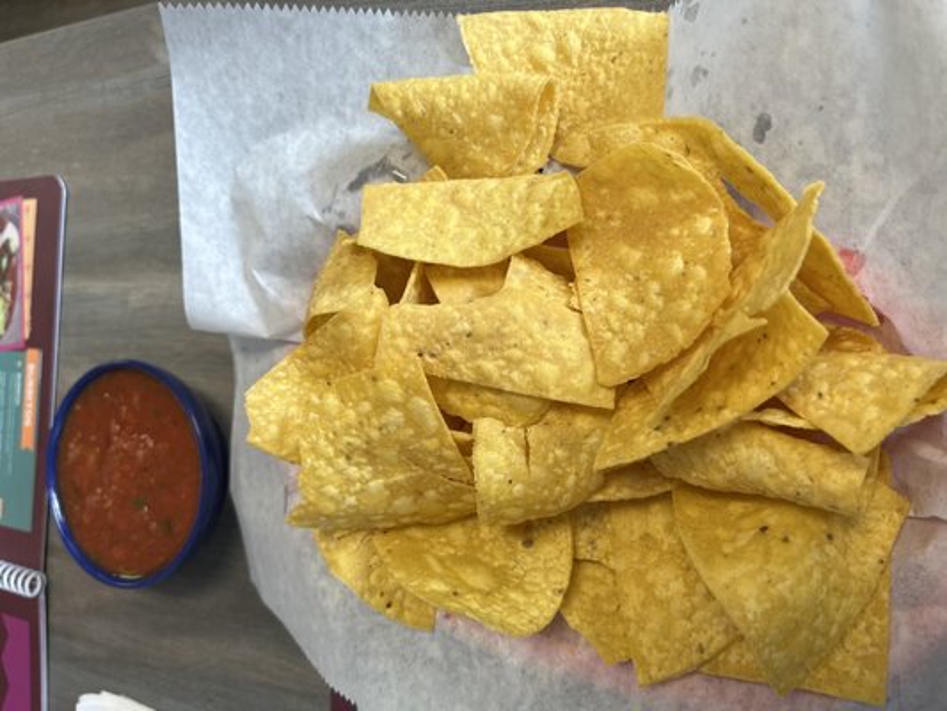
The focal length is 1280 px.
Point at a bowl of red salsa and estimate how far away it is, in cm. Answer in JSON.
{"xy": [134, 473], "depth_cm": 60.8}
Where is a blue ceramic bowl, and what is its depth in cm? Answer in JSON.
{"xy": [206, 473], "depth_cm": 59.3}
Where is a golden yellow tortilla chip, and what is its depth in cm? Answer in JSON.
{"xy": [745, 182], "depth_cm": 47.8}
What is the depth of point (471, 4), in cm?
56.8
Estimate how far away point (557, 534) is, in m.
0.512
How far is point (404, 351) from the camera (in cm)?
50.0
